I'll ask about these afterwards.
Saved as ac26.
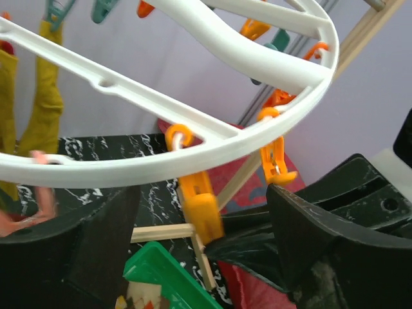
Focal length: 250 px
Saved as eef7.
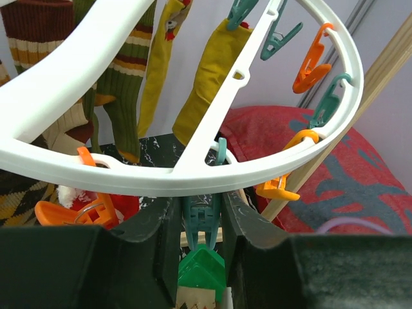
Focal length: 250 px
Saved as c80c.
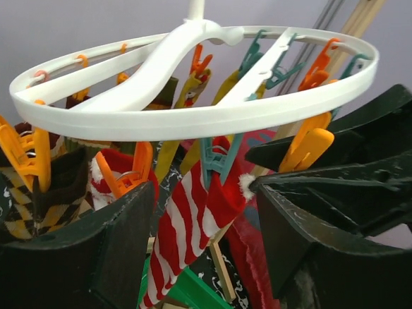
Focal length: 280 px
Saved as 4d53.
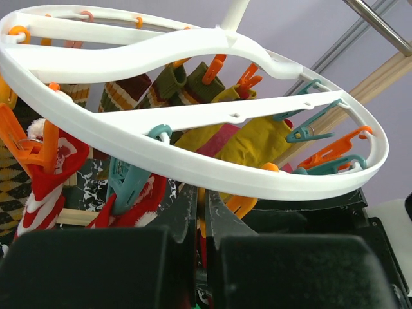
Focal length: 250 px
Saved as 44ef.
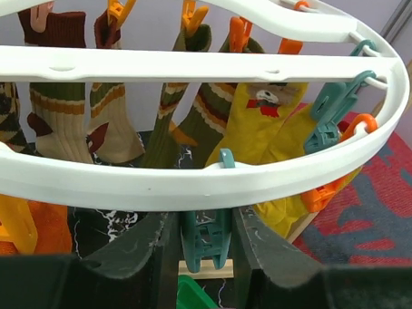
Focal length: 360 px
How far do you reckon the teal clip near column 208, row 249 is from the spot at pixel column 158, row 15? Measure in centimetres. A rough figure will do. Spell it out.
Fifty-four centimetres.
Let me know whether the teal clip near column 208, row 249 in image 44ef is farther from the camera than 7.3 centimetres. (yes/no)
Yes.
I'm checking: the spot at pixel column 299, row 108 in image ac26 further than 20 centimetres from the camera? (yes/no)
No.
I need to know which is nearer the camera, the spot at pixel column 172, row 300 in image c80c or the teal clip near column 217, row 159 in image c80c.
The teal clip near column 217, row 159 in image c80c.
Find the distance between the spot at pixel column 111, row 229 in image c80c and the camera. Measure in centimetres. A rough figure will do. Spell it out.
Eight centimetres.
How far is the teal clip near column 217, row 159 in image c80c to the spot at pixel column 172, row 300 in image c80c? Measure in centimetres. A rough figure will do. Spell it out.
Forty-four centimetres.
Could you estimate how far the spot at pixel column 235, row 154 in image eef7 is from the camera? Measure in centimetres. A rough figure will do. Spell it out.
Sixty-nine centimetres.
